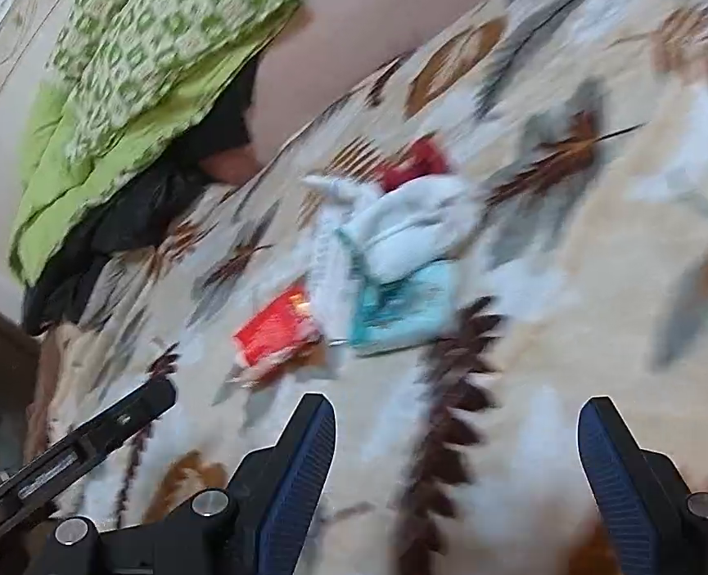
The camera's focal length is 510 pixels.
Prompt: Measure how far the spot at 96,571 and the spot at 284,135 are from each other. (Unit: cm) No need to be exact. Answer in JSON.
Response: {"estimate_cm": 71}

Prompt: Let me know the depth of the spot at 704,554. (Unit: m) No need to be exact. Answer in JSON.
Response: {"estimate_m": 0.05}

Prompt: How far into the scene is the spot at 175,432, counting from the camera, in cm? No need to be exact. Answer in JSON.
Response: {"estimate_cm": 45}

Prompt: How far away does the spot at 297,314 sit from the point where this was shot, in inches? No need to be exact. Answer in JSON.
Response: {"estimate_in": 16}

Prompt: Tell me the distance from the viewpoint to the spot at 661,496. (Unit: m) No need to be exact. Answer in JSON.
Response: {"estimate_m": 0.07}

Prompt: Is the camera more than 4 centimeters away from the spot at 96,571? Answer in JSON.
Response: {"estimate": true}

